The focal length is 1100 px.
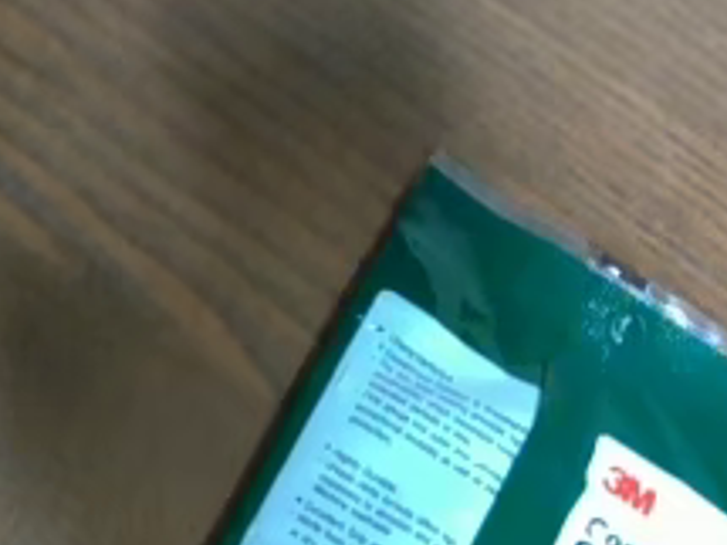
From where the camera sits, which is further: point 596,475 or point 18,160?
point 596,475

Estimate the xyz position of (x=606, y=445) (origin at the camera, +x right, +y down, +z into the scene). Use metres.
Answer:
(0.061, 0.046, 0.307)

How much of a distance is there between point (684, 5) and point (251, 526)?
217 mm

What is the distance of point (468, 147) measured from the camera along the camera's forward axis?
330mm

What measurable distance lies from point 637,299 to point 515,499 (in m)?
0.07

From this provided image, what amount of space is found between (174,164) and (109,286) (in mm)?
39

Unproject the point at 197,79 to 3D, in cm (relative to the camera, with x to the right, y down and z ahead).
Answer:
(-4.7, -5.3, 30.4)

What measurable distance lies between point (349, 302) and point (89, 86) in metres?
0.09

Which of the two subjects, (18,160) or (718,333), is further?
(718,333)

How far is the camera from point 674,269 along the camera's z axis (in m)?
0.34

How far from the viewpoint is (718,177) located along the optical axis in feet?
1.17

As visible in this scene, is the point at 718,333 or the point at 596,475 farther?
the point at 718,333

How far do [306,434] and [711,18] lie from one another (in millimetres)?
194

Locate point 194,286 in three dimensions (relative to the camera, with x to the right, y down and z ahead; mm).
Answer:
(-45, 4, 289)

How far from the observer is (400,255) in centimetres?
30.7

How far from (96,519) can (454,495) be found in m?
0.09

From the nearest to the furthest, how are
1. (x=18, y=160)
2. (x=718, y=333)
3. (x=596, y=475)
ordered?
1. (x=18, y=160)
2. (x=596, y=475)
3. (x=718, y=333)

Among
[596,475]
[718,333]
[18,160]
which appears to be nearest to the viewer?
[18,160]

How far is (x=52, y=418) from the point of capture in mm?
266

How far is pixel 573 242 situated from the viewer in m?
0.33

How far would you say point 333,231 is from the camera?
0.31 m

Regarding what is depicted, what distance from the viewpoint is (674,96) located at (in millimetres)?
360

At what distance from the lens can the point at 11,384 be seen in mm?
264
